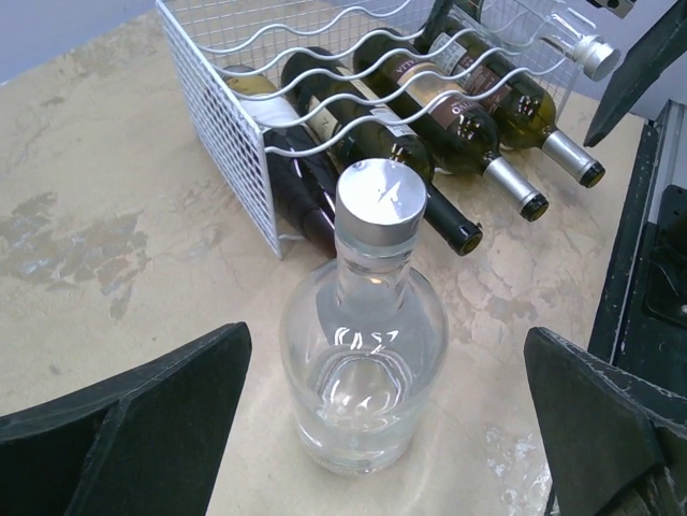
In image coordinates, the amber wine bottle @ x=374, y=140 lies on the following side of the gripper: left.
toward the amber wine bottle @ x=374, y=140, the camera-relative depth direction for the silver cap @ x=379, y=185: farther
